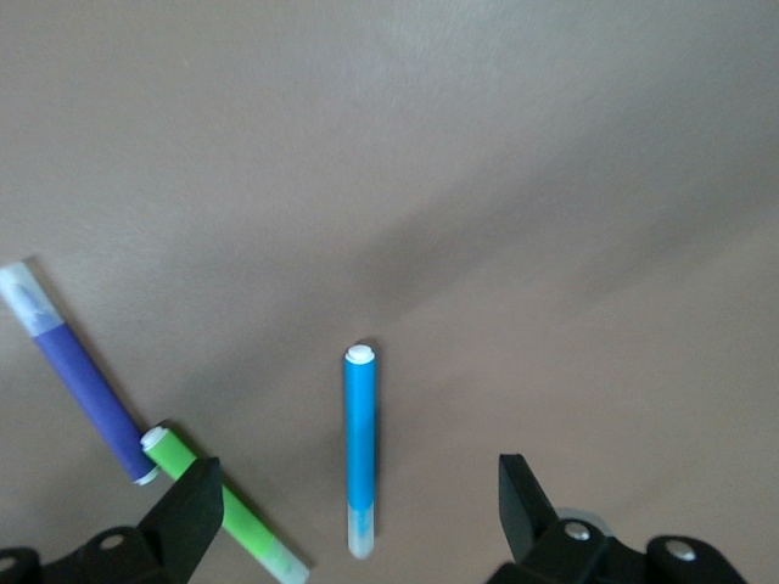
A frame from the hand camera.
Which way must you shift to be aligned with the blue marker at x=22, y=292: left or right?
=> Left
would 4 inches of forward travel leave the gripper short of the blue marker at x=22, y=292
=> No
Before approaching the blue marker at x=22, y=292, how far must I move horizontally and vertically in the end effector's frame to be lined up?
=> Left 6.3 inches / up 2.1 inches
